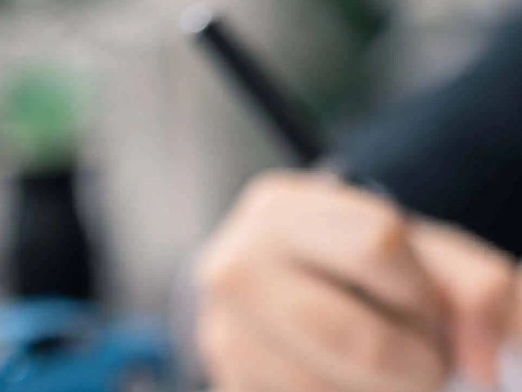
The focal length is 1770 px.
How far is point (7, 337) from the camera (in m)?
0.625
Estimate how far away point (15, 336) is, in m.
0.625
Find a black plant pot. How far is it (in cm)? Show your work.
Pixel: (49, 237)
Endpoints: (40, 172), (57, 295)
Size in pixels = sqrt((57 - 40)^2 + (295 - 172)^2) = 124 px
Actual size: about 6.1 cm
Depth = focal length * actual size / size in pixels = 1770 * 6.1 / 124 = 87.1 cm
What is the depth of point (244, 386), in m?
0.571
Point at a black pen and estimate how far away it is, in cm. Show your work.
Pixel: (257, 86)
Endpoints: (189, 8), (320, 159)
Size in pixels = sqrt((320 - 189)^2 + (159 - 8)^2) = 200 px
Actual size: about 6.6 cm
Depth = focal length * actual size / size in pixels = 1770 * 6.6 / 200 = 58.4 cm
